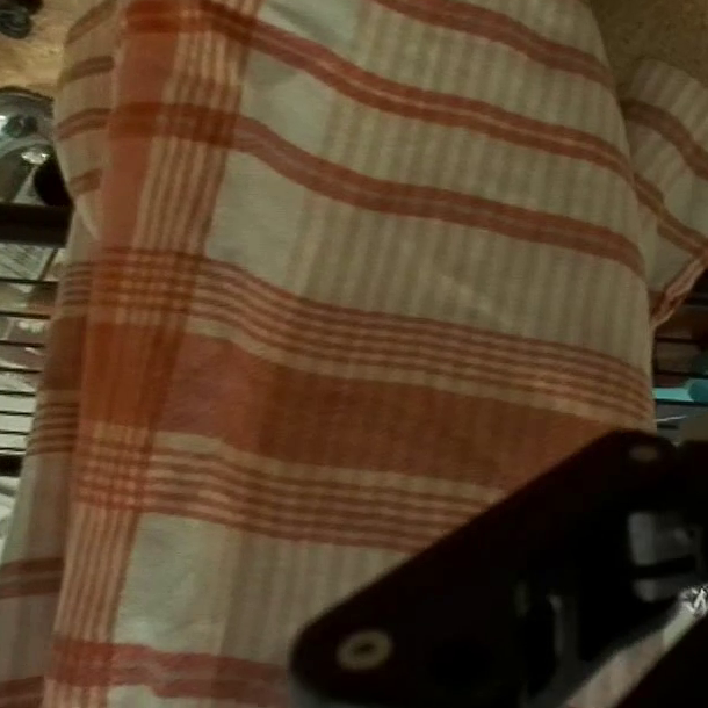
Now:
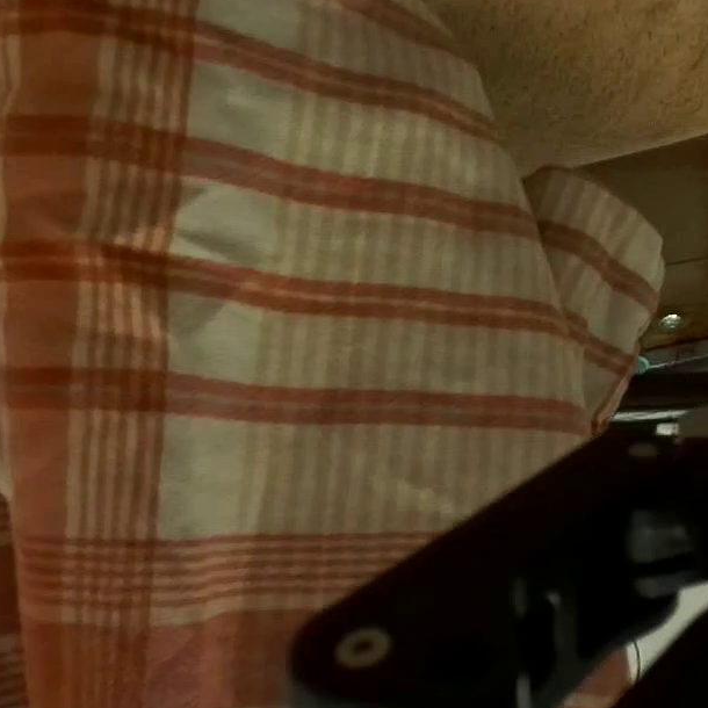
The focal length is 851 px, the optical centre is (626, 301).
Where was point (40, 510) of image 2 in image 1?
[113, 222]
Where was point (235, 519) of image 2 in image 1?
[283, 271]
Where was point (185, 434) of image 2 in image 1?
[244, 170]
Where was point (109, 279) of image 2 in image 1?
[202, 29]
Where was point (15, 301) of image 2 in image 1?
[130, 53]
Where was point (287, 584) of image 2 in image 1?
[320, 346]
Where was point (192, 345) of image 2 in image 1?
[263, 97]
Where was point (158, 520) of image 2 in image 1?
[208, 238]
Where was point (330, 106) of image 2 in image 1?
out of view
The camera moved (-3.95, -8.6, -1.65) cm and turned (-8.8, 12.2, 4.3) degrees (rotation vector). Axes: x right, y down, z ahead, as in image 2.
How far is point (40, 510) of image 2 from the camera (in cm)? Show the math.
Same point in image 1: (113, 222)
Lens distortion: small
With the camera's turn undone = (113, 222) rotated by (8.8, -12.2, -4.3) degrees = (-206, 115)
Disparity in y = 115 − 510 = -395 px
Pixels from centre = 115 − 301 = -186 px
Depth = (focal length × move down − pixels from centre × move ahead) / disparity = (851 × (-8.6) − (-186) × (-1.65)) / (-395) = (-7318.6 − 306.9) / (-395) = -7625.5 / (-395) = 19.3 cm
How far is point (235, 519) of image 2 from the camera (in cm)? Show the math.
Same point in image 1: (283, 271)
Lens distortion: small
With the camera's turn undone = (283, 271) rotated by (8.8, -12.2, -4.3) degrees = (34, 163)
Disparity in y = 163 − 519 = -356 px
Pixels from centre = 163 − 301 = -138 px
Depth = (focal length × move down − pixels from centre × move ahead) / disparity = (851 × (-8.6) − (-138) × (-1.65)) / (-356) = (-7318.6 − 227.7) / (-356) = -7546.3 / (-356) = 21.2 cm
